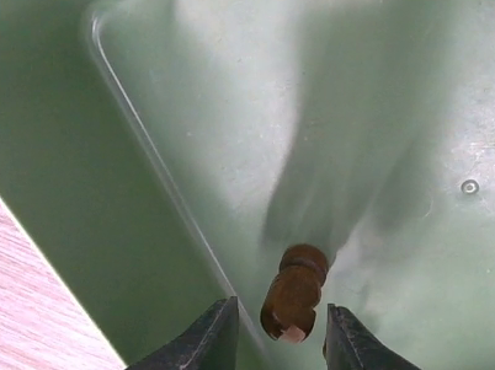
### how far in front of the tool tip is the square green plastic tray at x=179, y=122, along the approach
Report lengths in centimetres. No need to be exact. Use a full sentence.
Along the tool axis, the square green plastic tray at x=179, y=122 sits beyond the tool tip by 5 cm.

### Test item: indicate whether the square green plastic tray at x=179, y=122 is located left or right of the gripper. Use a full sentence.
To bring the tool in line with the square green plastic tray at x=179, y=122, nudge it left.

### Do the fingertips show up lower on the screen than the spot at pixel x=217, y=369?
No.

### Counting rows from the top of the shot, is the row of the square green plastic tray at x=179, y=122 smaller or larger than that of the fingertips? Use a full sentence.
The row number is smaller for the square green plastic tray at x=179, y=122.

